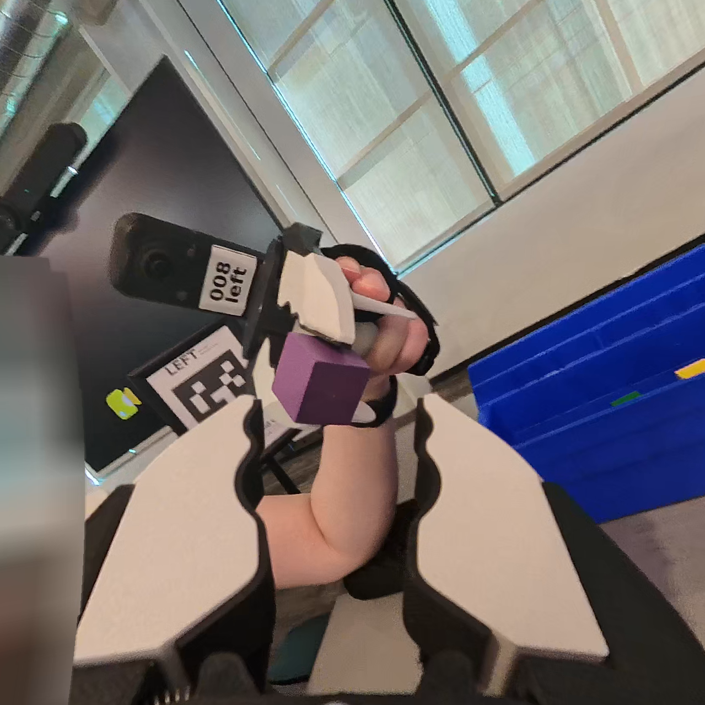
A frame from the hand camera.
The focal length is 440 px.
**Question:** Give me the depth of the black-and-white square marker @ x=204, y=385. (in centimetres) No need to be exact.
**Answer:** I'd say 93 centimetres.

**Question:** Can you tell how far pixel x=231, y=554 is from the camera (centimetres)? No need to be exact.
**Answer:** Close to 7 centimetres.

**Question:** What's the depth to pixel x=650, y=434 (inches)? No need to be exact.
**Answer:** 12 inches from the camera.

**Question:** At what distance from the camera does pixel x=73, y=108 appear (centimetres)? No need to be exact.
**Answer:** About 300 centimetres.

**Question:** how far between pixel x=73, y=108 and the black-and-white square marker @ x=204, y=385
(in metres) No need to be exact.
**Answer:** Estimated: 2.94 metres.

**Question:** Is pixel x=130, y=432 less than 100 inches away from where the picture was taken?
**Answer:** Yes.

